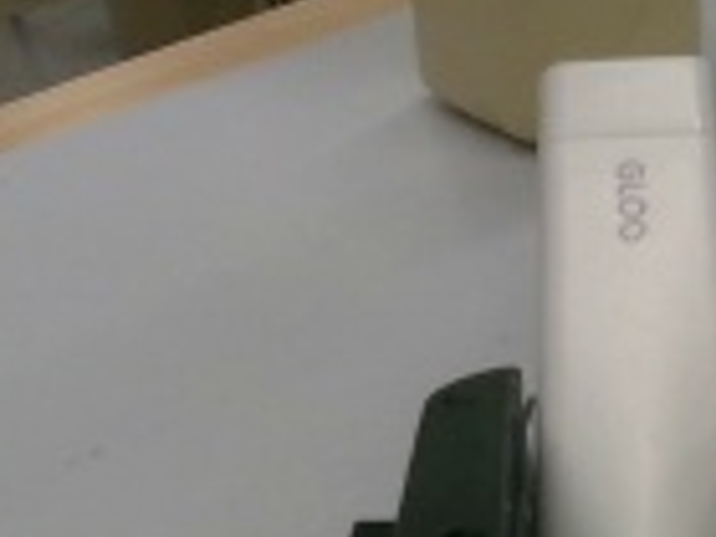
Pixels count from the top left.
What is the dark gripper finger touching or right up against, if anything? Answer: The white tube beside it
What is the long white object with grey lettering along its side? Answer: It is a long white box-shaped tube or case.
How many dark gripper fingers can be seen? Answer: One
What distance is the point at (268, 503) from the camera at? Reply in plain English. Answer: About 25.1 centimetres from the camera.
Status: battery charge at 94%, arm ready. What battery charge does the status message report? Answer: 94%
